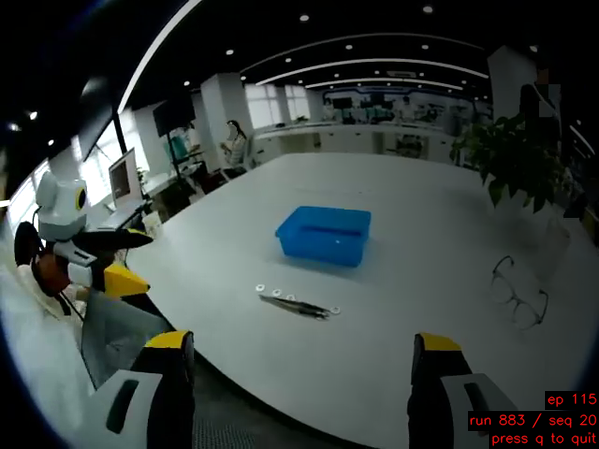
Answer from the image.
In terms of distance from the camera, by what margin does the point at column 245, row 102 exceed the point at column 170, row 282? 318 cm
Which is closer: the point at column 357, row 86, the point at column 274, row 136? the point at column 274, row 136
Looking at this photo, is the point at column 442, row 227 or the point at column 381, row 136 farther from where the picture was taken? the point at column 381, row 136
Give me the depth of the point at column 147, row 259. 47 cm
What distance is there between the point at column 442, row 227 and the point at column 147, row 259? 81 cm
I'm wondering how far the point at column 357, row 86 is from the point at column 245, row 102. 335 cm
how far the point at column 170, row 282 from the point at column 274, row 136 318 cm
